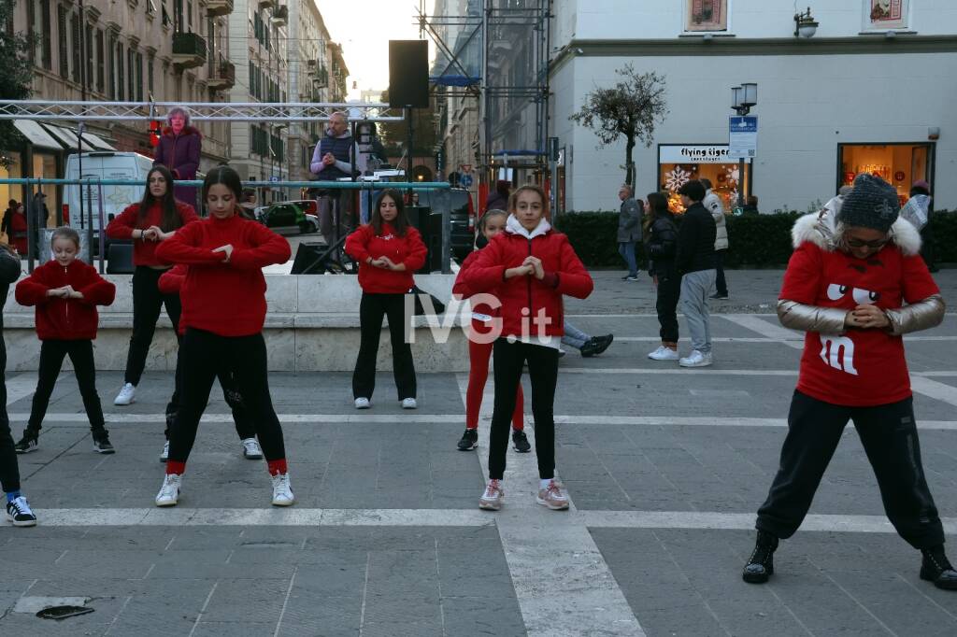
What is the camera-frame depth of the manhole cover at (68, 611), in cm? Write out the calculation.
Opposite edges: (35, 615), (93, 609)
True span parallel to the image plane ≈ 21.4 cm
Apparent span = √((93 - 35)² + (615 - 609)²) = 58 px
Focal length ≈ 1130 px
Distance = focal length × true span / apparent span = 1130 × 21.4 / 58 = 416.9 cm
